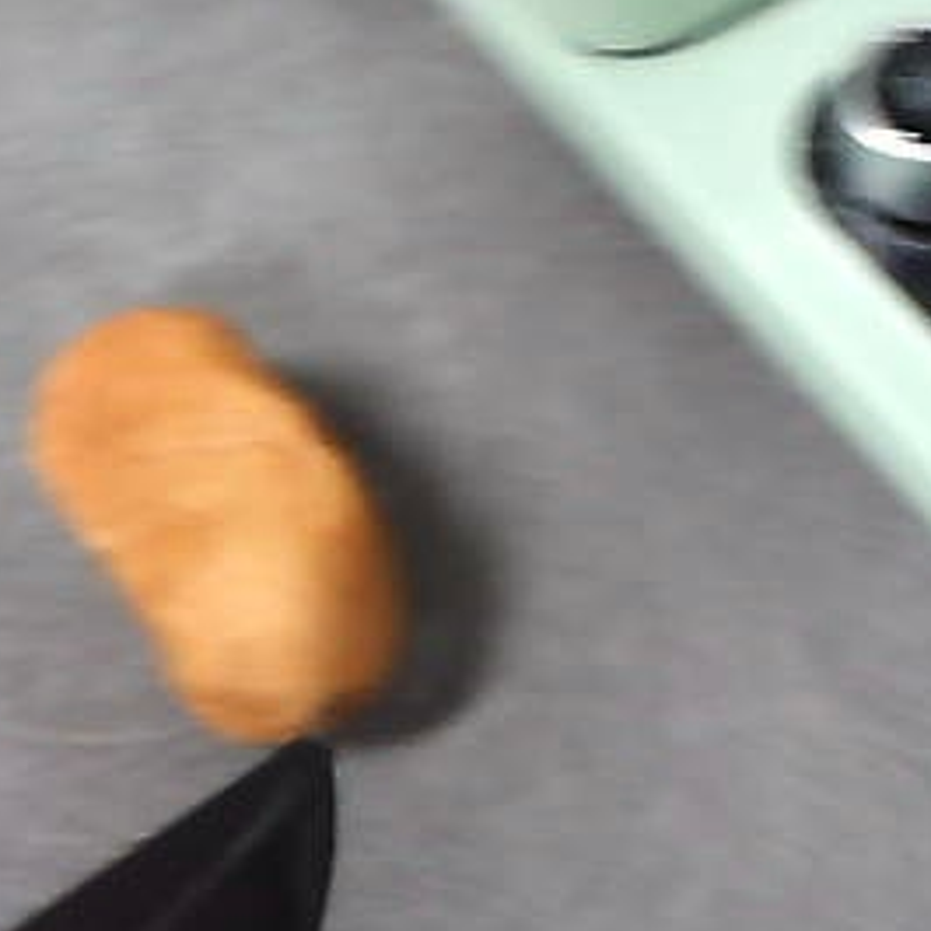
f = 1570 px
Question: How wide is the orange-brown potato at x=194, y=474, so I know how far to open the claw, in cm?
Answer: 4.6 centimeters

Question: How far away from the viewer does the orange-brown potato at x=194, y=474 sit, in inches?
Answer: 11.5 inches

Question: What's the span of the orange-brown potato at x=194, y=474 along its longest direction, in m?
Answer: 0.092 meters

